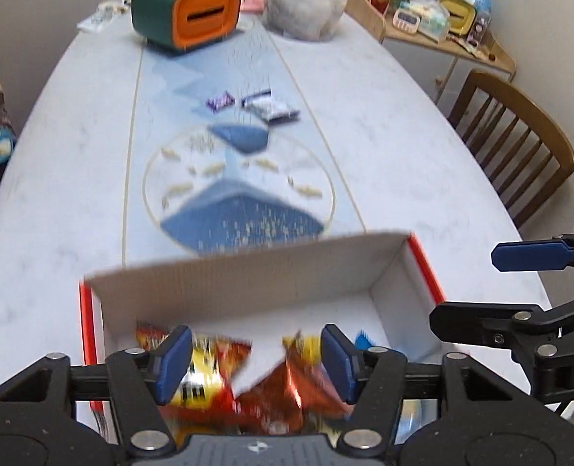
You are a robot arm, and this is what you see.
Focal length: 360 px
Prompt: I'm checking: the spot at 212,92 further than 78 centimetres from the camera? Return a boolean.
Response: False

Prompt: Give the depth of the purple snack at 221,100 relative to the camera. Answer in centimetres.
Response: 56.0 centimetres

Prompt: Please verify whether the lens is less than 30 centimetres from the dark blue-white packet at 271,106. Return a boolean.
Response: False

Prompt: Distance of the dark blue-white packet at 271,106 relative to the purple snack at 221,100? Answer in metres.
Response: 0.083 metres

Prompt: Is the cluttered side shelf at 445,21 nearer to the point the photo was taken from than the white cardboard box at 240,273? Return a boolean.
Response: False

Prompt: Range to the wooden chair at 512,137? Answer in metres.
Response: 1.004 metres

